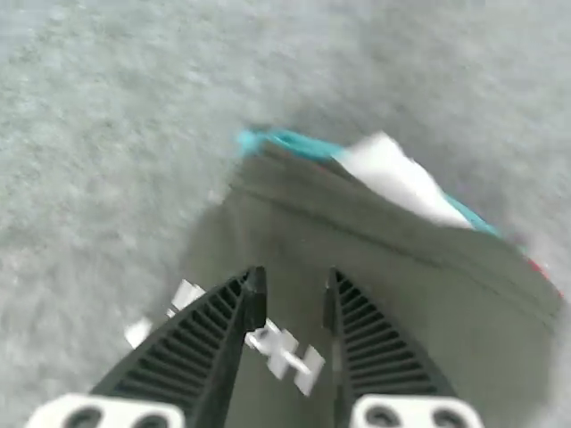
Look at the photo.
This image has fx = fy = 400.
How far is the surface at <204, 307> from me, looking through this camera in cm? Answer: about 11.0 cm
Who's farther from the camera here, the surface at <60, 126> or the surface at <350, 187>? Answer: the surface at <60, 126>
For this image, determine the depth of the surface at <166, 44>. Measure in cm. Answer: about 21.8 cm
What's the camera's distance to the surface at <116, 360> in cm? Answer: about 21.7 cm
